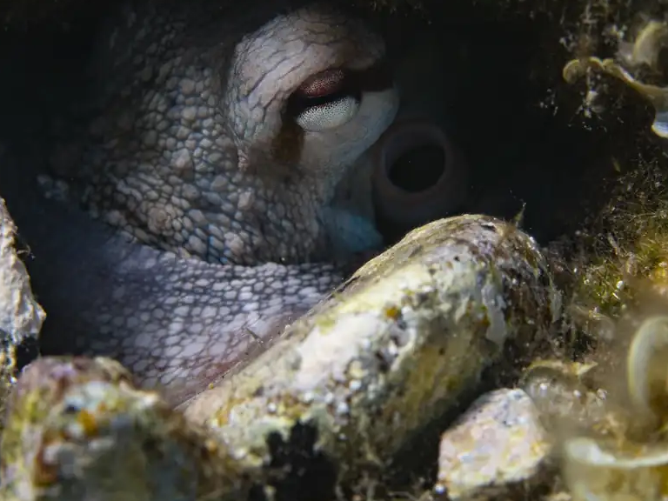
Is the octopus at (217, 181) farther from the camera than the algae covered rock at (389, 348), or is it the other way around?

Probably the octopus.

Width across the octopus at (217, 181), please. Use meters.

0.111 meters

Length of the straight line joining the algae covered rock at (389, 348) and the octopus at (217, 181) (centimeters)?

approx 10.1 centimeters

